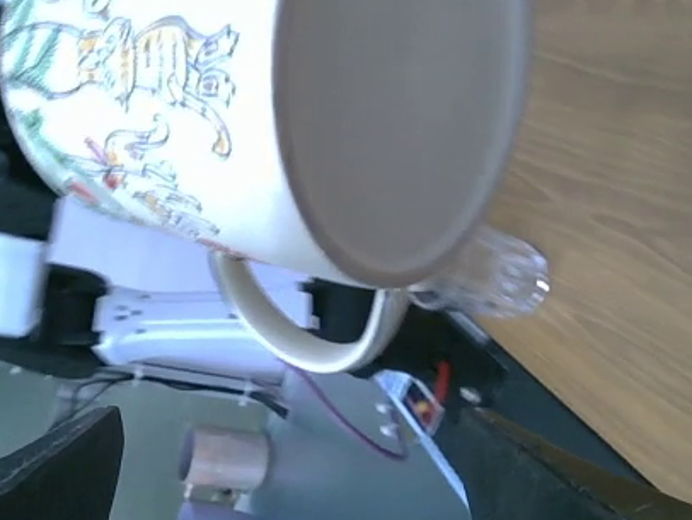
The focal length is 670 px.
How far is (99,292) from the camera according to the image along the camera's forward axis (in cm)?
59.4

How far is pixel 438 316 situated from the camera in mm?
664

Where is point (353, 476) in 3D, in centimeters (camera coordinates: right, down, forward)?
(0.8, 25.2, 76.8)

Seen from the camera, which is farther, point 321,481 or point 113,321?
point 321,481

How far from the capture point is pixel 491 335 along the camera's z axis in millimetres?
615

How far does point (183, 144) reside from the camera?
0.445 feet

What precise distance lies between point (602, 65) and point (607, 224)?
13.8 centimetres

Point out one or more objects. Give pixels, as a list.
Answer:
- clear glass tumbler (498,275)

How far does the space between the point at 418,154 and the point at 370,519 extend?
634 mm

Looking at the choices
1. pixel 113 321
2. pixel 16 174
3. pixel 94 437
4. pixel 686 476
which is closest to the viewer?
pixel 94 437

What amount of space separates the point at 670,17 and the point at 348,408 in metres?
0.52

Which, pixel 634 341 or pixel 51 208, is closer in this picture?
pixel 51 208

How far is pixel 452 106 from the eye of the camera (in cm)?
16.6

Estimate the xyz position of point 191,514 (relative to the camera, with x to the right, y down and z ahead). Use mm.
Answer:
(-223, 367, 932)

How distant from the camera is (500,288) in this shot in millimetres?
561

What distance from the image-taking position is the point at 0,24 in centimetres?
30.9

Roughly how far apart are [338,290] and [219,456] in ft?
1.55

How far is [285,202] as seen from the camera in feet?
0.43
